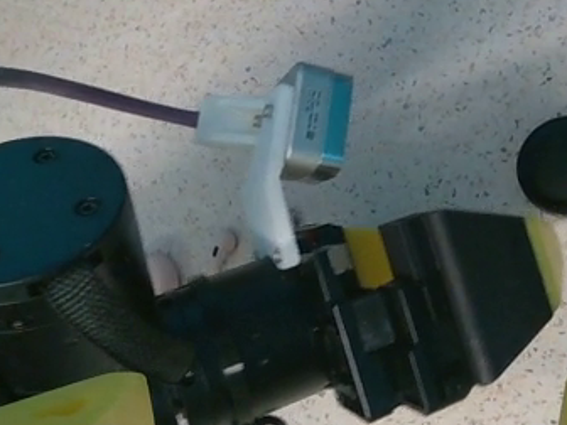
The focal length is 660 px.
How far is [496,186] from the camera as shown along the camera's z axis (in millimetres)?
335

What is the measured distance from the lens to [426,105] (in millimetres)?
368

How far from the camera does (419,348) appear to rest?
0.212 m

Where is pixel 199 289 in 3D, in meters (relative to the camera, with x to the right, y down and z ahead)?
(-0.028, 0.026, 0.235)

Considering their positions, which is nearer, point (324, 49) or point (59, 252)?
point (59, 252)

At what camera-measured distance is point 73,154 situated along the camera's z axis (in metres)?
0.194

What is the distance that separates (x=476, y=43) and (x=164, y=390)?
25.1 cm

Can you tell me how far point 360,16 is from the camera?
15.98 inches

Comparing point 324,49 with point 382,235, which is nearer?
point 382,235

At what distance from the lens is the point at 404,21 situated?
38.5 centimetres

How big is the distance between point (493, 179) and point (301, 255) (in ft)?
0.472

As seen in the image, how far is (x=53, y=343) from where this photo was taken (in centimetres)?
18.0

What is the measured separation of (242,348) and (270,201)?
0.173ft

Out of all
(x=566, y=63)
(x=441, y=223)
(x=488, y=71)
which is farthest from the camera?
(x=488, y=71)

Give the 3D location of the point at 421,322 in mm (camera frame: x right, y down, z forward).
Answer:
(45, 36, 214)

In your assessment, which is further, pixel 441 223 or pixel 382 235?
pixel 382 235

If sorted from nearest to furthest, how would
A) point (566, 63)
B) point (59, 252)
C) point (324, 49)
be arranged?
point (59, 252)
point (566, 63)
point (324, 49)

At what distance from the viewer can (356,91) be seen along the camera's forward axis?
0.398m

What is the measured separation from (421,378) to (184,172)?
0.988ft

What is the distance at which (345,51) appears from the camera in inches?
16.07

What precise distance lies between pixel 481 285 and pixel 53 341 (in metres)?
0.129

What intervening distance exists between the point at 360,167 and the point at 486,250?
0.177 metres

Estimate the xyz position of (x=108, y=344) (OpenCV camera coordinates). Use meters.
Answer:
(-0.047, 0.035, 0.187)
